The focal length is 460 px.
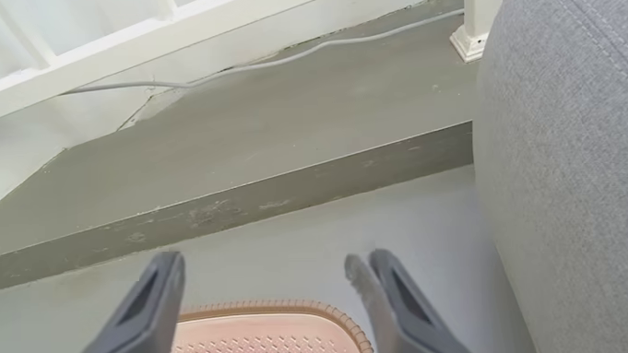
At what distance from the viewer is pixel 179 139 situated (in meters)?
0.744

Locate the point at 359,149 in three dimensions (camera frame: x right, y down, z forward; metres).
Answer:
(0.058, -0.033, 0.606)

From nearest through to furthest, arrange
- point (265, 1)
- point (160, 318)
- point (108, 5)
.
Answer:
1. point (160, 318)
2. point (265, 1)
3. point (108, 5)

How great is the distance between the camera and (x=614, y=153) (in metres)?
0.228

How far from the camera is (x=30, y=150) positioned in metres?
0.796

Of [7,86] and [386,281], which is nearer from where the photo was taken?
[386,281]

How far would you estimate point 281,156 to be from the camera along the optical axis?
0.639m

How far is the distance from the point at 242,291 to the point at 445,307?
0.820ft

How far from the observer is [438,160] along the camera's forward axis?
624 millimetres

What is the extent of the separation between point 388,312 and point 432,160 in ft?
1.820

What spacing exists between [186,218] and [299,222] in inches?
6.55

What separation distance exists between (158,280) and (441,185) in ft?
1.863

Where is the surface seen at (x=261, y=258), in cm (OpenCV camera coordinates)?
(-7.2, 11.4, 61.2)

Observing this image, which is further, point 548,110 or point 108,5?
point 108,5

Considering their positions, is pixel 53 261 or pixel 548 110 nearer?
pixel 548 110

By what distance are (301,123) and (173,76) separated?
364 mm

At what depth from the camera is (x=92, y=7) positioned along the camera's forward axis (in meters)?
0.805

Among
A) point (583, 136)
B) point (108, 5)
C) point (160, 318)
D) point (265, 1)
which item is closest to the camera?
point (160, 318)

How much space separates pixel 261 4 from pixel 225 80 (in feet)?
0.866

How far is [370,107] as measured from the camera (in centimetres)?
66.3

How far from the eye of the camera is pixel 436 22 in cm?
76.6

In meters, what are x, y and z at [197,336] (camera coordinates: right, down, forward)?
(-0.112, 0.157, 0.417)

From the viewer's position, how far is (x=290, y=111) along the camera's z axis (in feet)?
2.330
